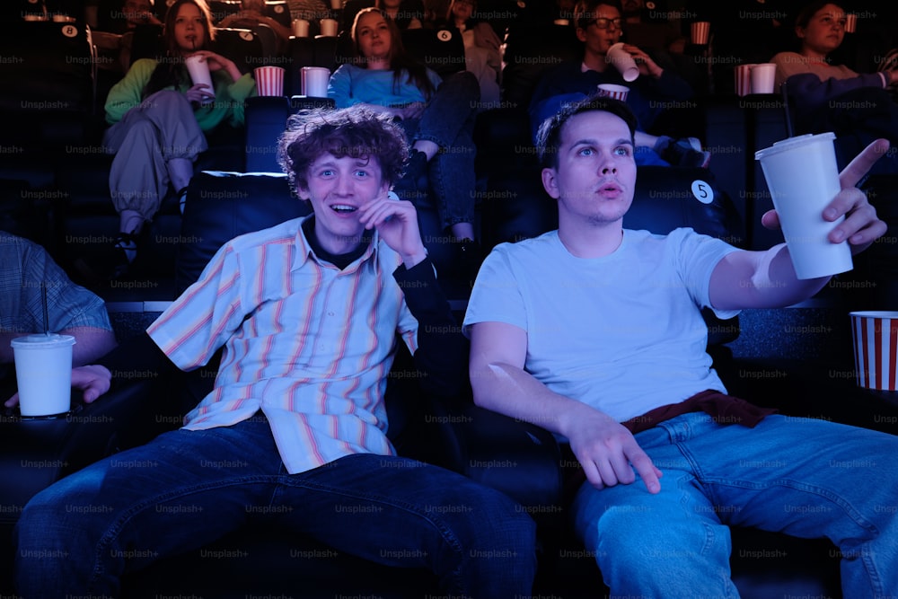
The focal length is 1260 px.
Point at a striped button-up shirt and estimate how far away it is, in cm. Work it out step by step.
Location: (293, 343)
Edge pixels: (190, 286), (382, 394)
Span in pixels = sqrt((382 - 190)**2 + (394 - 286)**2) = 220 px
Actual span ~ 38.8 cm
Depth = focal length * actual span / span in pixels = 1260 * 38.8 / 220 = 222.2 cm
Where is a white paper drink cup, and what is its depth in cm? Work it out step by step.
Location: (806, 201)
Edge pixels: (794, 138), (821, 275)
Span in pixels = sqrt((821 - 794)**2 + (275 - 138)**2) = 140 px
Actual span ~ 19.6 cm
Depth = focal length * actual span / span in pixels = 1260 * 19.6 / 140 = 176.4 cm
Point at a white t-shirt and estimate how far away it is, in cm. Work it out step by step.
Location: (607, 315)
Edge pixels: (472, 291), (734, 315)
Span in pixels = sqrt((734 - 472)**2 + (315 - 291)**2) = 263 px
Actual span ~ 46.2 cm
Depth = focal length * actual span / span in pixels = 1260 * 46.2 / 263 = 221.3 cm
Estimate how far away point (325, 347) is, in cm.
220.4
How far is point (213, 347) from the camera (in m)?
2.239
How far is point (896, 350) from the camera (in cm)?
216.1
